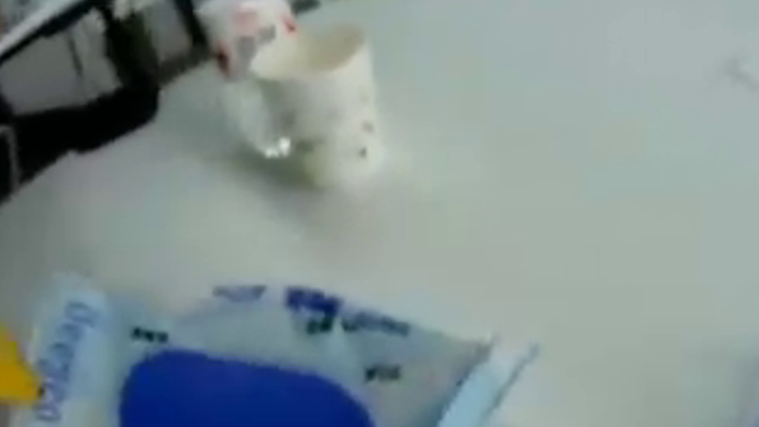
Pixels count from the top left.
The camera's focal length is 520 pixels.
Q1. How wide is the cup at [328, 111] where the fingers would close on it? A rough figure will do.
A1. 58 millimetres.

